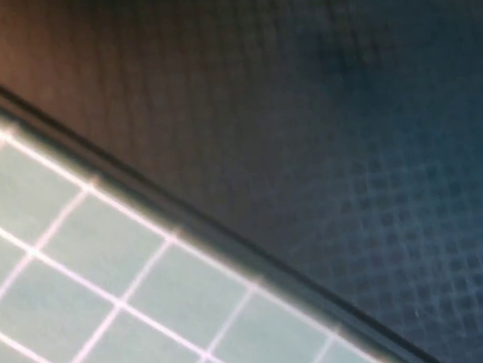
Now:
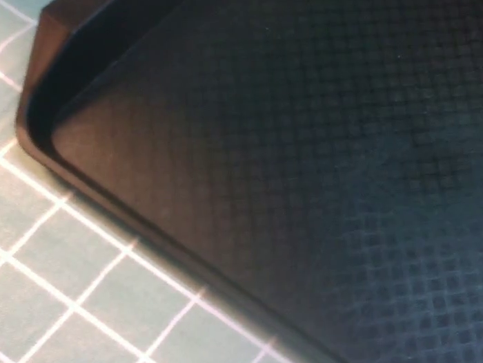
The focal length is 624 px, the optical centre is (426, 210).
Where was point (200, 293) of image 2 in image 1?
[93, 181]
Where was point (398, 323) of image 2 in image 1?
[316, 209]
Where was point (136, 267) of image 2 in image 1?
[18, 154]
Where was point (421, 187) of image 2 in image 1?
[338, 64]
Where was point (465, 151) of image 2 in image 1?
[385, 24]
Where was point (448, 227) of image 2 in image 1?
[369, 106]
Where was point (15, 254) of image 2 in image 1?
out of view
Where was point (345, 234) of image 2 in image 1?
[255, 115]
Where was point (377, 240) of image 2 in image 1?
[290, 121]
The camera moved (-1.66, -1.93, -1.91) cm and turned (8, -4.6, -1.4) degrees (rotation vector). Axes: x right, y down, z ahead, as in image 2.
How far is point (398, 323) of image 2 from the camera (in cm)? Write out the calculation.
Match in image 1: (316, 209)
Lens distortion: small
Without the rotation = (316, 209) rotated by (-8, 4.6, 1.4) degrees = (365, 294)
Parallax in x = 365 - 398 = -33 px
Pixels from centre = 365 - 426 = -61 px
Depth = (focal length · move right - pixels from centre · move ahead) / parallax = (624 · (-1.66) - (-61) · (-1.91)) / (-33) = (-1035.84 - 116.51) / (-33) = -1152.35 / (-33) = 34.9 cm
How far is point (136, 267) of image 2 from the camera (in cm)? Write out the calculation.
Match in image 1: (18, 154)
Lens distortion: small
Without the rotation = (18, 154) rotated by (-8, 4.6, 1.4) degrees = (88, 233)
Parallax in x = 88 - 136 = -48 px
Pixels from centre = 88 - 426 = -338 px
Depth = (focal length · move right - pixels from centre · move ahead) / parallax = (624 · (-1.66) - (-338) · (-1.91)) / (-48) = (-1035.84 - 645.58) / (-48) = -1681.42 / (-48) = 35.0 cm
